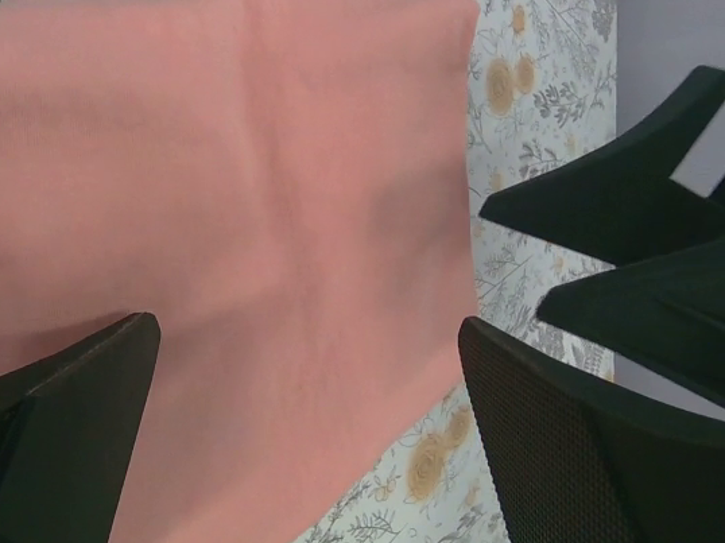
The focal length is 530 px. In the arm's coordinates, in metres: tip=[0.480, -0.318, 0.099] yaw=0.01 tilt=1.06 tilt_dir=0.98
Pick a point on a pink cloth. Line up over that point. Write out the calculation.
Pink cloth: pixel (231, 162)
Spot straight below the gripper: (216, 307)
Gap right in the image ≈ 0.004 m
Gap up in the image ≈ 0.049 m
Image right, in the arm's axes = (cos(yaw), sin(yaw)) = (cos(0.01), sin(0.01)) = (1.000, 0.010)
Image up, in the arm's axes = (-sin(yaw), cos(yaw)) = (-0.010, 1.000)
Move = gap right * image right + gap up * image up = 0.004 * (1.000, 0.010) + 0.049 * (-0.010, 1.000) = (0.004, 0.049) m
Target = tip + move = (0.480, -0.318) + (0.004, 0.049) = (0.484, -0.269) m
Length of the move = sqrt(0.004^2 + 0.049^2) = 0.049 m
Lined up before moving (within 0.02 m)? 0.049 >= 0.02, so no
